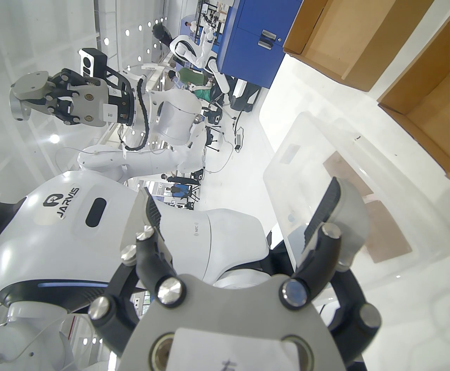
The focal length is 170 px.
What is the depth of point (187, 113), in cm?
32.7
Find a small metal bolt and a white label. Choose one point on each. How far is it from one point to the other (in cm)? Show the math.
Small metal bolt: pixel (99, 313), depth ~ 5.8 cm
White label: pixel (110, 110), depth ~ 26.3 cm
Offset across the image ~ 22.0 cm
Depth offset = 26.3 - 5.8 = 20.5 cm
Straight-line distance = sqrt(offset across the image**2 + depth offset**2) = sqrt(22.0**2 + 20.5**2) = 30.1 cm
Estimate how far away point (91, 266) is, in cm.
28.9
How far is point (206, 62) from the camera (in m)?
2.054
